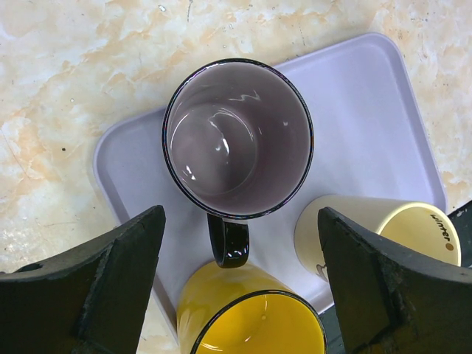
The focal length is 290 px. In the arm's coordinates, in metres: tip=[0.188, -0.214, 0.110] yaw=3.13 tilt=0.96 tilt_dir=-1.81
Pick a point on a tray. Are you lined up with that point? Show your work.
Tray: at (372, 150)
Spot straight below the gripper: (236, 213)
Error right in the picture ≈ 0.168 m
Error up in the picture ≈ 0.053 m
Picture right, in the arm's axes = (cos(yaw), sin(yaw)) = (cos(3.13), sin(3.13)) = (-1.000, 0.012)
Picture up, in the arm's axes = (-sin(yaw), cos(yaw)) = (-0.012, -1.000)
Move = error right × picture right + error up × picture up = 0.168 × (-1.000, 0.012) + 0.053 × (-0.012, -1.000) = (-0.169, -0.051) m
Target = tip + move = (0.188, -0.214) + (-0.169, -0.051) = (0.019, -0.265) m
Length of the move = √((-0.169)² + (-0.051)²) = 0.177 m
Lined up (within 0.02 m)? 0.177 ≥ 0.02, so no
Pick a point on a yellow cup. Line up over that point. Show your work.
Yellow cup: at (262, 318)
Spot straight below the gripper: (236, 213)
Error right in the picture ≈ 0.045 m
Error up in the picture ≈ -0.096 m
Picture right, in the arm's axes = (cos(yaw), sin(yaw)) = (cos(3.13), sin(3.13)) = (-1.000, 0.012)
Picture up, in the arm's axes = (-sin(yaw), cos(yaw)) = (-0.012, -1.000)
Move = error right × picture right + error up × picture up = 0.045 × (-1.000, 0.012) + (-0.096) × (-0.012, -1.000) = (-0.044, 0.097) m
Target = tip + move = (0.188, -0.214) + (-0.044, 0.097) = (0.144, -0.117) m
Length of the move = √((-0.044)² + 0.097²) = 0.107 m
Lined up already (within 0.02 m)? 0.107 ≥ 0.02, so no
